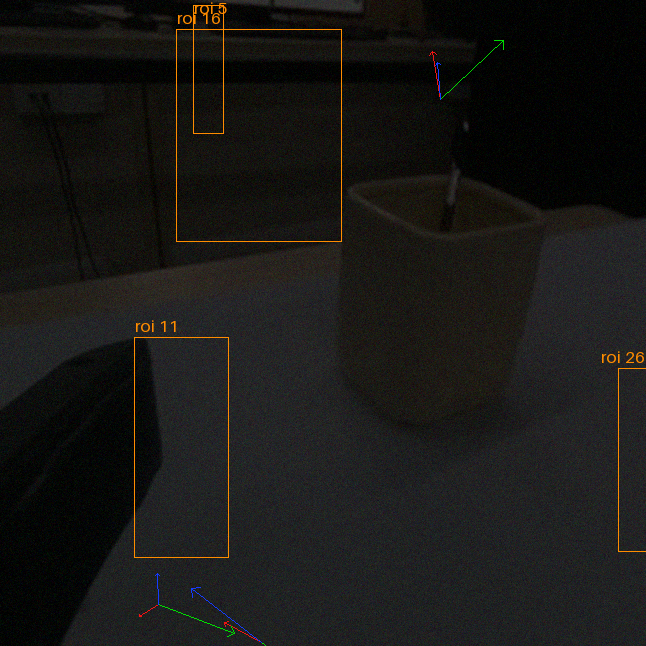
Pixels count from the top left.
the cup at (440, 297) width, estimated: 95 mm
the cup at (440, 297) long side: 138 mm
